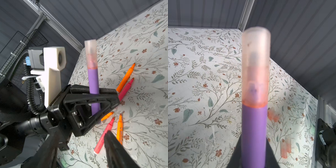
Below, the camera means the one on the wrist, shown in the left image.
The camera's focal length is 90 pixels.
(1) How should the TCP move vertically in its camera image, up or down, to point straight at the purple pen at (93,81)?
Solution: up
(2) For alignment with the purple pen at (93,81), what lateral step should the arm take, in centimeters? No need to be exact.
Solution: right 2
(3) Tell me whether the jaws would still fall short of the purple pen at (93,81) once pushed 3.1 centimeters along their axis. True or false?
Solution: true
